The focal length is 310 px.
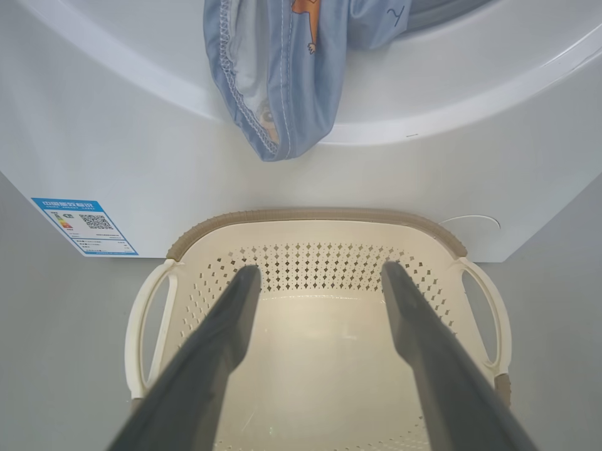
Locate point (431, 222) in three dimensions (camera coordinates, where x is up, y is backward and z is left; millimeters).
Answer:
(4, -317, -139)

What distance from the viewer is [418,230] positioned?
32.8cm

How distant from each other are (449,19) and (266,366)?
1.255 feet

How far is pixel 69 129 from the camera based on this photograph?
275 millimetres

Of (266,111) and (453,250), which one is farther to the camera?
(453,250)

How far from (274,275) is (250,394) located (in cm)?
13.7

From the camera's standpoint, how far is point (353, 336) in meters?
0.385

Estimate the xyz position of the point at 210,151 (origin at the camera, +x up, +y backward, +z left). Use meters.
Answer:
(0.067, -0.283, 0.082)

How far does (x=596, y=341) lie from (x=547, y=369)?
0.288 feet

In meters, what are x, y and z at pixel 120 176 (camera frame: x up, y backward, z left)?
(0.049, -0.321, 0.182)

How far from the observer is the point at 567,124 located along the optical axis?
0.718 ft

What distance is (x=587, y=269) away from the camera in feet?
1.333

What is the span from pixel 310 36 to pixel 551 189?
10.63 inches

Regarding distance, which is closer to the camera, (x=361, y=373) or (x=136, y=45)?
(x=136, y=45)

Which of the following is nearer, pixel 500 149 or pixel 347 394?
pixel 500 149

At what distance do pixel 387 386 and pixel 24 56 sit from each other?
17.58 inches

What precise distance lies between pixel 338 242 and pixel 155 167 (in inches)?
8.16

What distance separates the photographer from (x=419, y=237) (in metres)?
0.337

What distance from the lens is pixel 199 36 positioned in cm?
21.7

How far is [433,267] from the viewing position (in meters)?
0.360

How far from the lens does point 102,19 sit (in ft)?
0.665
